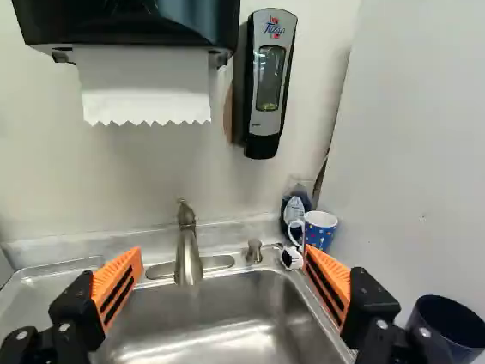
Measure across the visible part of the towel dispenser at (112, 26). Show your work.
Physical size ≈ 28.6 cm
Endpoints: (20, 26), (238, 26)
Apparent size = 238 - 20 = 218 px
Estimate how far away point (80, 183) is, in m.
0.54
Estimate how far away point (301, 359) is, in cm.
52.3
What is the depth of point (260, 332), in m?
0.62
